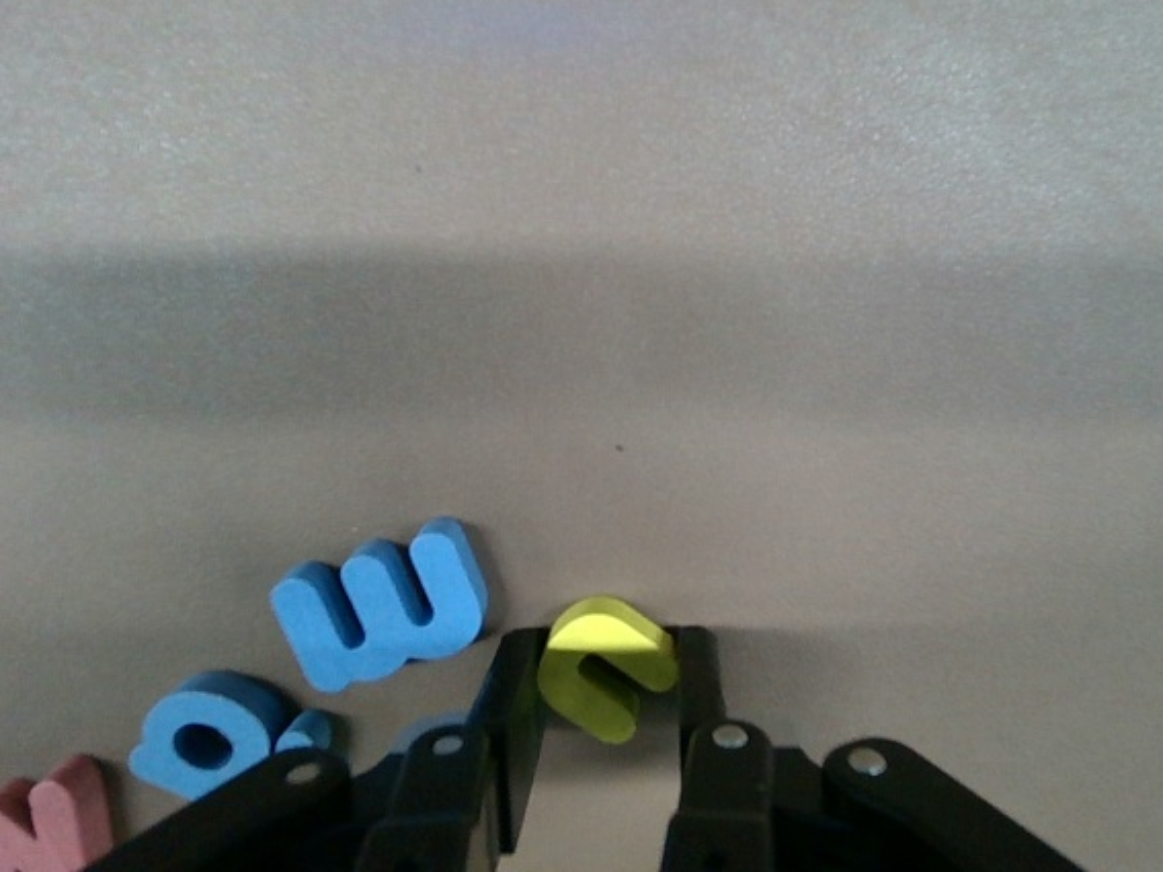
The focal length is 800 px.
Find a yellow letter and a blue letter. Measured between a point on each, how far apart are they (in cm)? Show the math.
Yellow letter: at (604, 663), depth ≈ 15.6 cm
Blue letter: at (380, 604), depth ≈ 14.6 cm
Difference in the image plane ≈ 4.3 cm
Depth difference = 15.6 - 14.6 = 1.0 cm
Distance = √(difference in the image plane² + depth difference²) = √(4.3² + 1.0²) = 4.4 cm
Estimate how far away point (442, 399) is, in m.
0.146
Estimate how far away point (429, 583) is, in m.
0.145
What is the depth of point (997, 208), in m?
0.142
